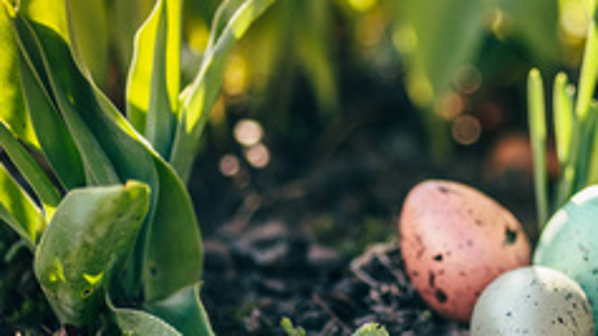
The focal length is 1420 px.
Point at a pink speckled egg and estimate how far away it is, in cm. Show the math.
Pixel: (457, 243)
Edges: (432, 180), (470, 317)
Span in the image = √((470 − 432)² + (317 − 180)²) = 142 px
Real span ≈ 5.1 cm
Distance from the camera = focal length × real span / span in the image = 1420 × 5.1 / 142 = 51.0 cm
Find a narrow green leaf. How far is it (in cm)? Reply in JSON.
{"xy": [256, 6], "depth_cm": 46.8}
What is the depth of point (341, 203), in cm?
63.7
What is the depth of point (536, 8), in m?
0.656
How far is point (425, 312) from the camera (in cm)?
52.3
